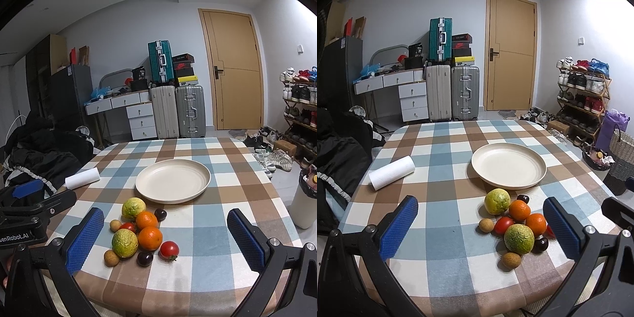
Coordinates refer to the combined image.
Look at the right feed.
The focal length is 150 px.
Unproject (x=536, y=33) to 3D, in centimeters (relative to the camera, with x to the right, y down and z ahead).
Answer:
(103.9, -217.4, 176.7)

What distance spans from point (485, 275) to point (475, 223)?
10.3 cm

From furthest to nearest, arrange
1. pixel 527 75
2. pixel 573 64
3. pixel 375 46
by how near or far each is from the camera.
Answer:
pixel 527 75 → pixel 375 46 → pixel 573 64

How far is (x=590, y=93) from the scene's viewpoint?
1180mm

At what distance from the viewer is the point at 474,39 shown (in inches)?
68.49

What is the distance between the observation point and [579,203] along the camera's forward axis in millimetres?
282

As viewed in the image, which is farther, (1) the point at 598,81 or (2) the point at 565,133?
(2) the point at 565,133

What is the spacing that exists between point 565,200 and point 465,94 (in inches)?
67.89

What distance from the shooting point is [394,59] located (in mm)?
1586

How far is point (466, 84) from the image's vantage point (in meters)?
1.669

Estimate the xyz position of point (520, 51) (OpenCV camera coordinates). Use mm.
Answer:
(753, -1790, 1961)

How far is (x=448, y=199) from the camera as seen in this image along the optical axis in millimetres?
309

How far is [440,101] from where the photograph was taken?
5.668ft

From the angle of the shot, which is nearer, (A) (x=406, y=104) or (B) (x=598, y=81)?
(B) (x=598, y=81)

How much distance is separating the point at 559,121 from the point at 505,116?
0.835 meters

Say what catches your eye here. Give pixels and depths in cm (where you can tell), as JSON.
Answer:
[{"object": "empty cream plate", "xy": [508, 168], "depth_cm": 39.6}, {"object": "white paper roll", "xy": [391, 171], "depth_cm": 32.5}, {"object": "yellow-green citrus", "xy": [497, 200], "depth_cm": 25.5}, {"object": "tomato", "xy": [504, 225], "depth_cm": 23.1}, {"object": "woven basket", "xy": [628, 158]}, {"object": "green citrus", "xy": [519, 239], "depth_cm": 18.8}]

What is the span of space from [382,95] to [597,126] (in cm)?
289.3

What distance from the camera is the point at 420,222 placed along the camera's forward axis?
0.254m
